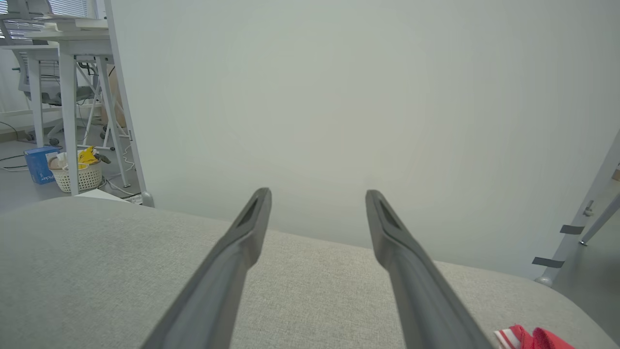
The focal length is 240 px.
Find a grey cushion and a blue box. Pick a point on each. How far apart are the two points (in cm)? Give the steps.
Grey cushion: pixel (102, 256), depth ≈ 34.9 cm
Blue box: pixel (41, 153), depth ≈ 137.5 cm
Gap across the image ≈ 133.1 cm
Depth gap = 137.5 - 34.9 = 102.6 cm
Total distance = sqrt(gap across the image^2 + depth gap^2) = sqrt(133.1^2 + 102.6^2) = 168.1 cm
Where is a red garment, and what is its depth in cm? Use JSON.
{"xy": [548, 337], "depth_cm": 21.4}
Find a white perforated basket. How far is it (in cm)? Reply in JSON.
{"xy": [89, 173], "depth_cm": 128.4}
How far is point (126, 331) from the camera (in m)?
0.25
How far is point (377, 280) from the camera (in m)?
0.35
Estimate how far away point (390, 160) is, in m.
0.55
